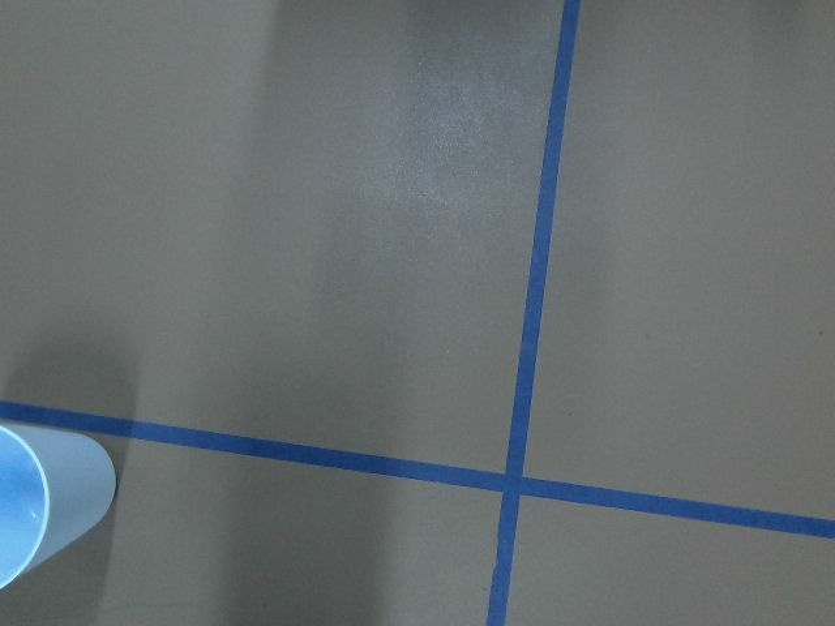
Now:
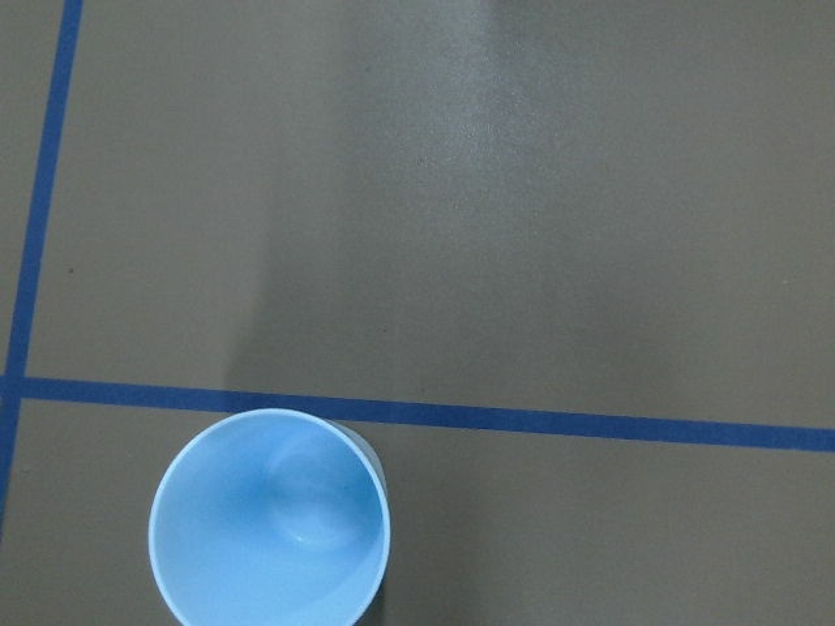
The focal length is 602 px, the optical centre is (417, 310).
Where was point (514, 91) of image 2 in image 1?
[261, 184]
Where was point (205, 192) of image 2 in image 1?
[8, 241]
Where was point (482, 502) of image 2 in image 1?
[191, 505]
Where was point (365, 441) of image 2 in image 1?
[104, 450]
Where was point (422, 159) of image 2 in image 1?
[182, 231]
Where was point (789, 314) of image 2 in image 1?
[447, 377]
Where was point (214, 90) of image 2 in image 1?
[26, 160]
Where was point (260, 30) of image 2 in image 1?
[69, 115]
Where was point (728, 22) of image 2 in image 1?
[433, 146]
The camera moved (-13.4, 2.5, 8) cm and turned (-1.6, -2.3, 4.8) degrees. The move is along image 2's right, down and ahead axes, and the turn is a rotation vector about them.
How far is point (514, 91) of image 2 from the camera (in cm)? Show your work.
Match in image 1: (261, 184)
Lens distortion: small
Without the rotation = (261, 184) rotated by (1.6, 2.3, -4.8) degrees = (275, 180)
Parallax in x = 275 - 514 = -239 px
Pixels from centre = 275 - 417 = -142 px
Depth = (focal length × move right - pixels from centre × move ahead) / parallax = (602 × (-13.4) - (-142) × 8) / (-239) = (-8066.8 - (-1136)) / (-239) = -6930.8 / (-239) = 29.0 cm
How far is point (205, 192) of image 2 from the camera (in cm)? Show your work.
Match in image 1: (8, 241)
Lens distortion: small
Without the rotation = (8, 241) rotated by (1.6, 2.3, -4.8) degrees = (36, 259)
Parallax in x = 36 - 205 = -169 px
Pixels from centre = 36 - 417 = -381 px
Depth = (focal length × move right - pixels from centre × move ahead) / parallax = (602 × (-13.4) - (-381) × 8) / (-169) = (-8066.8 - (-3048)) / (-169) = -5018.8 / (-169) = 29.7 cm
